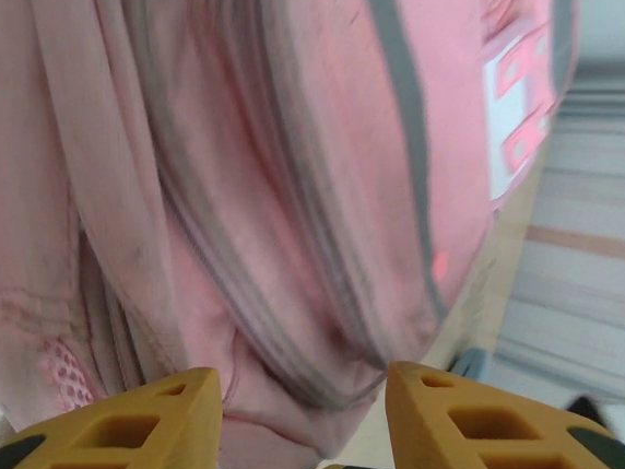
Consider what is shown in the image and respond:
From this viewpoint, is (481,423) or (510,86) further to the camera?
(510,86)

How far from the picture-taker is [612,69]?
742mm

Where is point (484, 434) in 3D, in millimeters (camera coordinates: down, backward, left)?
(34, -75, -30)

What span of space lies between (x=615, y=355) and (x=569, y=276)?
133 millimetres

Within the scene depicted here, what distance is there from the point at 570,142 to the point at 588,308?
11.23 inches

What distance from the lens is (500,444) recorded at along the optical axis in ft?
0.202

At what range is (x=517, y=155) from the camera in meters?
0.305

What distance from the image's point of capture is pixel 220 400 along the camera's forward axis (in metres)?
0.093

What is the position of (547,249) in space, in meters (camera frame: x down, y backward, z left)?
(0.026, -0.745, -0.404)

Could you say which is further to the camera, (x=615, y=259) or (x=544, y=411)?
(x=615, y=259)

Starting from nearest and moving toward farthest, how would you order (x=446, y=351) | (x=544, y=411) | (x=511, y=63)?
(x=544, y=411)
(x=511, y=63)
(x=446, y=351)

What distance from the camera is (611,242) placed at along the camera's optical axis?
2.292ft

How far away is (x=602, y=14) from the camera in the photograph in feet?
2.050

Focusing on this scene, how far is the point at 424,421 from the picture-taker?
0.068m

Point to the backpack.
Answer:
[278, 186]

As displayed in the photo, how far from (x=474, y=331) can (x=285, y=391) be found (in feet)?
1.695

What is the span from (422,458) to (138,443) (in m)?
0.048

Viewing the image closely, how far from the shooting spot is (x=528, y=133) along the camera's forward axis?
0.311 meters
